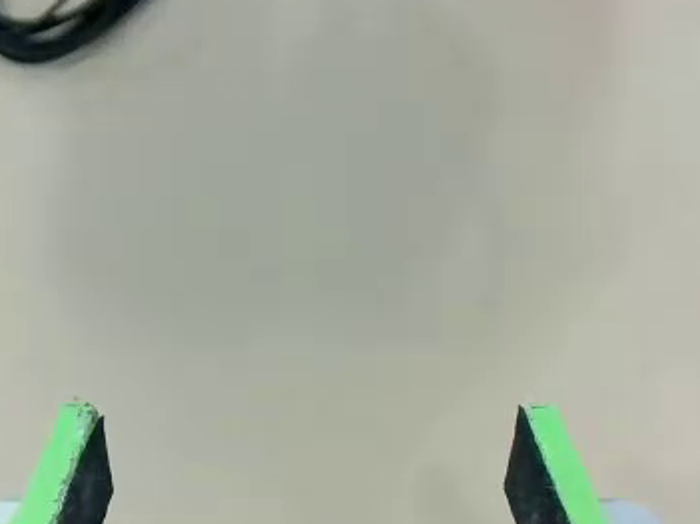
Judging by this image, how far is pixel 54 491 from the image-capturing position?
103 mm

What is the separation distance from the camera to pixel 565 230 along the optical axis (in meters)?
0.376

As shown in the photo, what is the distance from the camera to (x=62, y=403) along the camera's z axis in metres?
0.334

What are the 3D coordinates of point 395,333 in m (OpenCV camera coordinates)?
(0.023, 0.035, 0.355)

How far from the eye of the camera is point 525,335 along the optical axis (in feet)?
1.179

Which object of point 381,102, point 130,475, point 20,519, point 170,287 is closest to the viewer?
point 20,519

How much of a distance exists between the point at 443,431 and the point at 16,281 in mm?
230

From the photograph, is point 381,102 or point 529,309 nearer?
point 529,309

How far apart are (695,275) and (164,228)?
290mm

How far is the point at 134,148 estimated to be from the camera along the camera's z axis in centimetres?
37.3

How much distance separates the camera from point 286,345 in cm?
35.0

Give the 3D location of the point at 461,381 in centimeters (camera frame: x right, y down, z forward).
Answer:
(5.6, 5.9, 35.1)

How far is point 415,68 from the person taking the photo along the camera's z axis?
1.300 ft

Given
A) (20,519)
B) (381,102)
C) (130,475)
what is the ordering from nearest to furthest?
(20,519), (130,475), (381,102)

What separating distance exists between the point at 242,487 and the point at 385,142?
7.56 inches

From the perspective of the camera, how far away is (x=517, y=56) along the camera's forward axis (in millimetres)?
403

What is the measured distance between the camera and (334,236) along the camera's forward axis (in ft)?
1.203

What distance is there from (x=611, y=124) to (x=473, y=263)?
12.2cm

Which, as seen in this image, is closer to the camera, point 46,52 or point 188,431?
point 188,431

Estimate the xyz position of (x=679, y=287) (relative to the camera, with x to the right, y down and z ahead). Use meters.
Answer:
(0.183, 0.015, 0.372)

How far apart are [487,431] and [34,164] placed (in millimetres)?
277

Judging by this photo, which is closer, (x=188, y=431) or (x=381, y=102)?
(x=188, y=431)

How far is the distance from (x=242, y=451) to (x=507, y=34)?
27.7cm
